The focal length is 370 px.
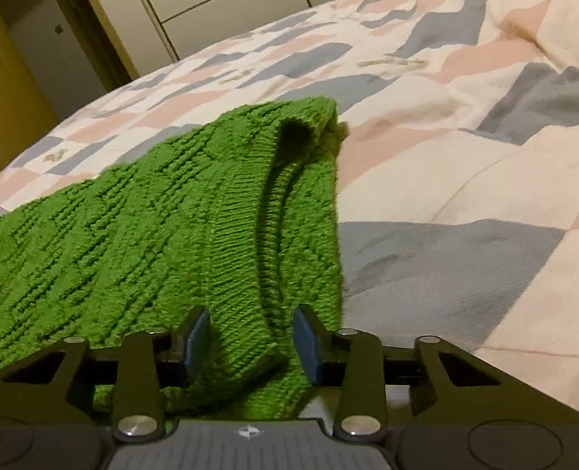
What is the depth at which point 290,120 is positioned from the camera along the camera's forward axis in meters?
0.245

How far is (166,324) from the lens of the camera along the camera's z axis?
167mm

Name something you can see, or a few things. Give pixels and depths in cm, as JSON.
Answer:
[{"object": "green knitted sweater", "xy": [162, 211], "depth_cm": 23.9}]

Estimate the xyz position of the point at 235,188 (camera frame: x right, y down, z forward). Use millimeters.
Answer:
(-32, -28, 227)

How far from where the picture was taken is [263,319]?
0.156 metres

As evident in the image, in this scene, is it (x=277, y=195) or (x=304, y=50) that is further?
(x=304, y=50)

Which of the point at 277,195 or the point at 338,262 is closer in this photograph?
the point at 338,262

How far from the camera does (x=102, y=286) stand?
8.18 inches

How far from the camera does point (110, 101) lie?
116.0cm

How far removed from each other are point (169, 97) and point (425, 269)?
77.1 cm

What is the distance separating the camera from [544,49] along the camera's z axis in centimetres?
27.3

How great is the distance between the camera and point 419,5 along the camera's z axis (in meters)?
0.532

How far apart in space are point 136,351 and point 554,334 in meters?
0.139

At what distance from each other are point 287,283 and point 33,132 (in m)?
2.604

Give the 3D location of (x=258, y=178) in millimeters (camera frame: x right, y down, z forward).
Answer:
(-18, -34, 228)

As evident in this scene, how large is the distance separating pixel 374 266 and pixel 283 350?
0.182 feet

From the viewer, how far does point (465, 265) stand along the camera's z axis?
148 mm

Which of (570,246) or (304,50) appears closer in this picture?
(570,246)
